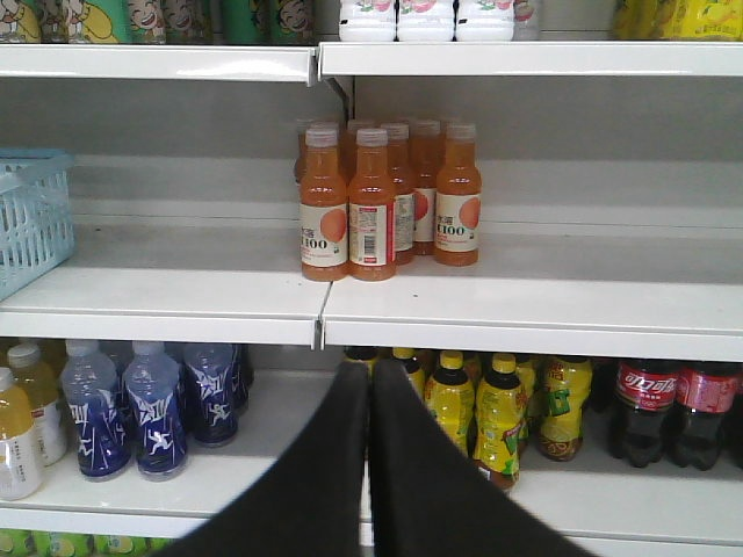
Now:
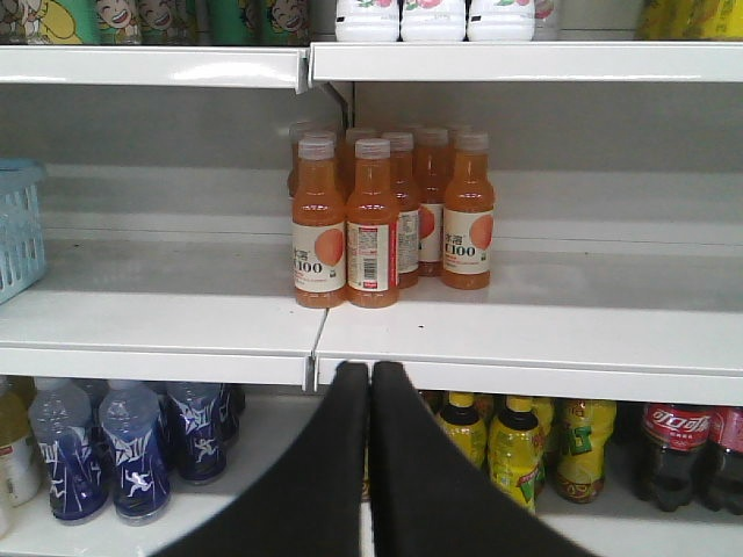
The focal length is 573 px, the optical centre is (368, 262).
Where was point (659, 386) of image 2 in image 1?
[624, 343]
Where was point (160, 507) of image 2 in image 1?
[179, 465]
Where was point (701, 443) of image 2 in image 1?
[669, 404]
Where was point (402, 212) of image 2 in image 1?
[398, 195]
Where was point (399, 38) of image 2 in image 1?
[396, 39]
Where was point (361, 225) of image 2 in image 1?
[362, 206]
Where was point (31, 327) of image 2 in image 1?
[67, 297]
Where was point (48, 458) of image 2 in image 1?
[77, 419]
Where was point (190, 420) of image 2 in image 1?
[206, 387]
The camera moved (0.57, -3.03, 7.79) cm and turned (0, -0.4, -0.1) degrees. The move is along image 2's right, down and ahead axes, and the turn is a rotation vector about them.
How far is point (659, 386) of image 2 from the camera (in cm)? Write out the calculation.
Match in image 1: (624, 343)
Lens distortion: small
Without the rotation = (624, 343) rotated by (0, 0.4, 0.1) degrees = (629, 344)
Disparity in y = 344 - 386 = -42 px
Pixels from centre = 344 - 262 = 82 px
Depth = (focal length × move down - pixels from centre × move ahead) / disparity = (573 × (-3.03) - 82 × 7.79) / (-42) = (-1736.19 - 638.78) / (-42) = -2374.97 / (-42) = 56.5 cm
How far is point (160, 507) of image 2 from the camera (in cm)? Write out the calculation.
Match in image 1: (179, 465)
Lens distortion: small
Without the rotation = (179, 465) rotated by (0, 0.4, 0.1) degrees = (183, 464)
Disparity in y = 464 - 507 = -43 px
Pixels from centre = 464 - 262 = 202 px
Depth = (focal length × move down - pixels from centre × move ahead) / disparity = (573 × (-3.03) - 202 × 7.79) / (-43) = (-1736.19 - 1573.58) / (-43) = -3309.77 / (-43) = 77.0 cm
